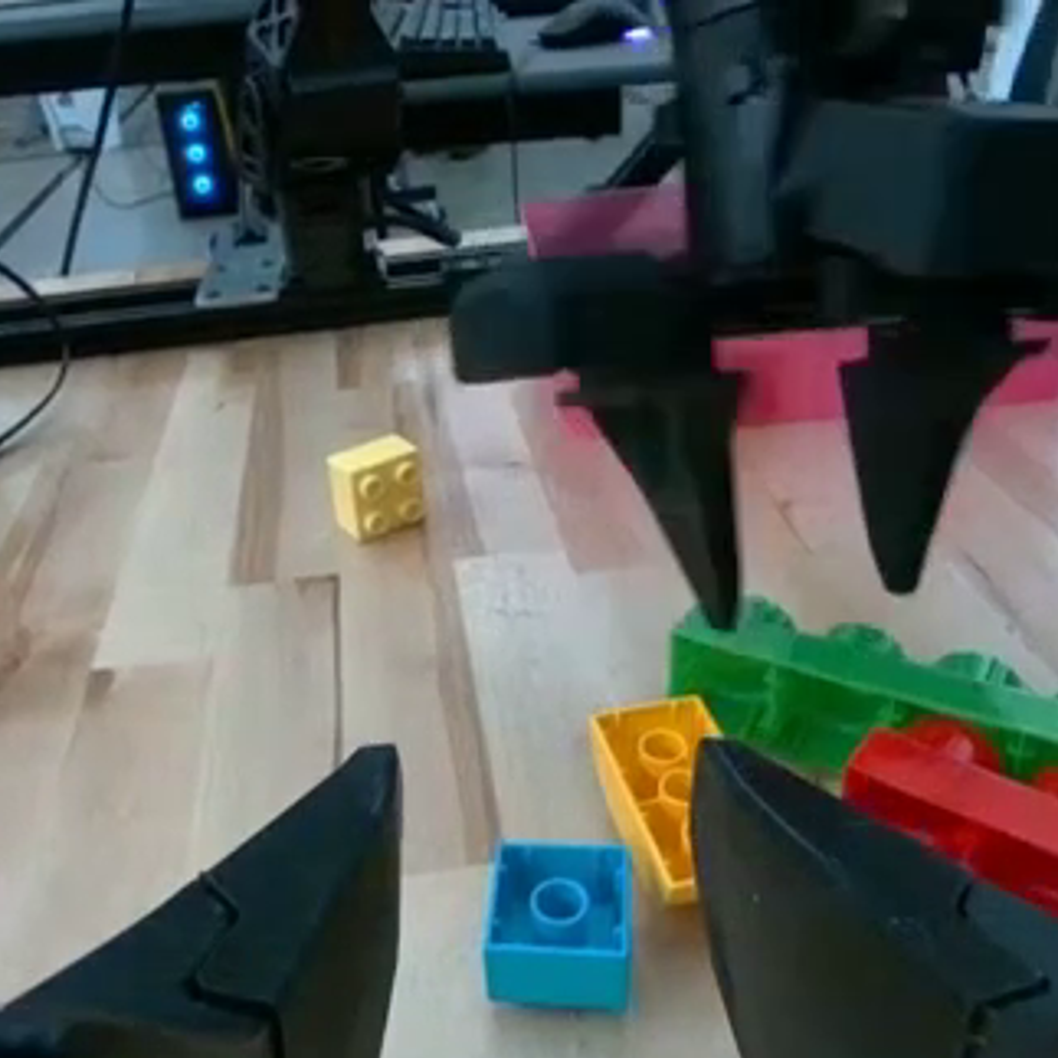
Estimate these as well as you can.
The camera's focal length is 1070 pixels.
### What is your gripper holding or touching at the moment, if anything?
My gripper doesn't appear to be holding anything; its jaws are open.

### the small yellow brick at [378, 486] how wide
0.037 m

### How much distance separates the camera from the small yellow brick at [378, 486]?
0.421 m

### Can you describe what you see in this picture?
Colourful toy bricks lie on a wooden tabletop beneath black gripper fingers, with a pink object, a keyboard and a mouse further back.

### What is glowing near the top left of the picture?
A dark computer case with three blue lights

